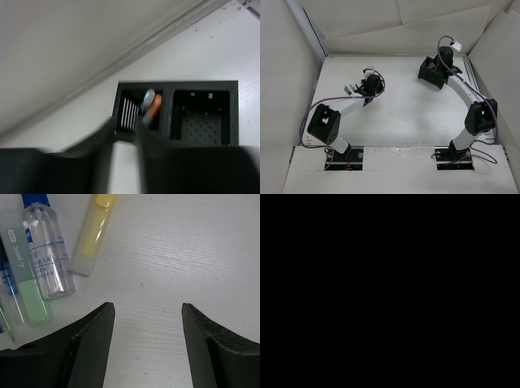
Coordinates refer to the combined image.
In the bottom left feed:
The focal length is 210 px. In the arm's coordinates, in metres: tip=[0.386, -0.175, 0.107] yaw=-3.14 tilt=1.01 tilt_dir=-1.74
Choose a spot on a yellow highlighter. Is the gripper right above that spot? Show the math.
Yellow highlighter: at (97, 223)
Going straight down, the gripper lands at: (129, 305)
Error right in the image ≈ -0.038 m
Error up in the image ≈ 0.088 m
Image right, in the arm's axes = (cos(yaw), sin(yaw)) = (cos(-3.14), sin(-3.14)) = (-1.000, -0.002)
Image up, in the arm's axes = (-sin(yaw), cos(yaw)) = (0.002, -1.000)
Move = error right * image right + error up * image up = -0.038 * (-1.000, -0.002) + 0.088 * (0.002, -1.000) = (0.038, -0.088) m
Target = tip + move = (0.386, -0.175) + (0.038, -0.088) = (0.424, -0.263) m
Length of the move = sqrt(0.038^2 + (-0.088)^2) = 0.096 m
Lined up (within 0.02 m)? 0.096 >= 0.02, so no
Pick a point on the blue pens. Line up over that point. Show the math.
Blue pens: at (7, 277)
Going straight down, the gripper lands at: (129, 305)
Error right in the image ≈ -0.122 m
Error up in the image ≈ 0.029 m
Image right, in the arm's axes = (cos(yaw), sin(yaw)) = (cos(-3.14), sin(-3.14)) = (-1.000, -0.002)
Image up, in the arm's axes = (-sin(yaw), cos(yaw)) = (0.002, -1.000)
Move = error right * image right + error up * image up = -0.122 * (-1.000, -0.002) + 0.029 * (0.002, -1.000) = (0.122, -0.029) m
Target = tip + move = (0.386, -0.175) + (0.122, -0.029) = (0.508, -0.204) m
Length of the move = sqrt(0.122^2 + (-0.029)^2) = 0.125 m
Lined up to begin with (within 0.02 m)? 0.125 >= 0.02, so no
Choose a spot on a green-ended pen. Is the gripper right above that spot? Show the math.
Green-ended pen: at (29, 298)
Going straight down, the gripper lands at: (129, 305)
Error right in the image ≈ -0.099 m
Error up in the image ≈ 0.008 m
Image right, in the arm's axes = (cos(yaw), sin(yaw)) = (cos(-3.14), sin(-3.14)) = (-1.000, -0.002)
Image up, in the arm's axes = (-sin(yaw), cos(yaw)) = (0.002, -1.000)
Move = error right * image right + error up * image up = -0.099 * (-1.000, -0.002) + 0.008 * (0.002, -1.000) = (0.099, -0.008) m
Target = tip + move = (0.386, -0.175) + (0.099, -0.008) = (0.485, -0.183) m
Length of the move = sqrt(0.099^2 + (-0.008)^2) = 0.099 m
Lined up (within 0.02 m)? 0.099 >= 0.02, so no
